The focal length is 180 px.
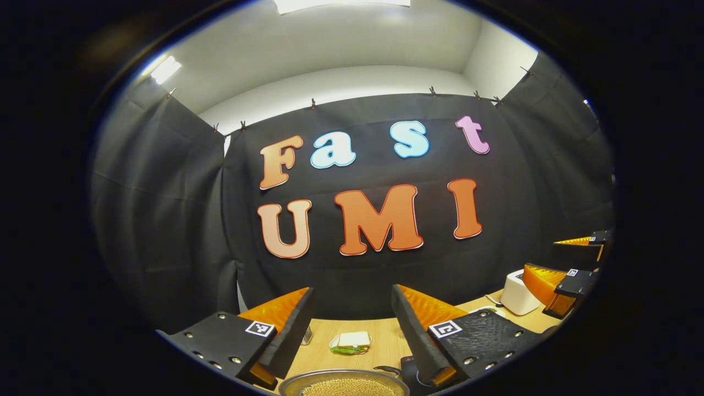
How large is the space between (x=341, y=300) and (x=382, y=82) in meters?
1.673

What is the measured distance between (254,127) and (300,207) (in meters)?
0.676

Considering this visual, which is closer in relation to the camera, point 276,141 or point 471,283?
point 471,283

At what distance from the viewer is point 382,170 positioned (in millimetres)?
747

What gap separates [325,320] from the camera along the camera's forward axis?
0.594 meters

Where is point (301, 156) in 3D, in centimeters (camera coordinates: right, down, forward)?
(-24.4, -25.2, 82.0)

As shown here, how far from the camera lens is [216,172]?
0.799 m

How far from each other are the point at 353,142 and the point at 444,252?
0.710 meters

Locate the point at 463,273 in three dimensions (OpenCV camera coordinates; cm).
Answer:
(53.5, 38.9, 64.3)

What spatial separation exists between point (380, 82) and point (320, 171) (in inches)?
41.43

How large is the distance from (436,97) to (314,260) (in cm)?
120.8

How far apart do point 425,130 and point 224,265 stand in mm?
1318

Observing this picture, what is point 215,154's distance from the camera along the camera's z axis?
80.0cm

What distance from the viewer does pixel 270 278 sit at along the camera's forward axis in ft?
2.457

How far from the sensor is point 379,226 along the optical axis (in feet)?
2.302

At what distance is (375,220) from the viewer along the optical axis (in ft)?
2.319

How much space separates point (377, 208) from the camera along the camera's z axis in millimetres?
722

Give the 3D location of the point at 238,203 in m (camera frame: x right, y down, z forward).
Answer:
(-0.602, 0.012, 0.810)

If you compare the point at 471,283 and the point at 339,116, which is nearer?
the point at 471,283

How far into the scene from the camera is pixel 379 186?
0.734 m
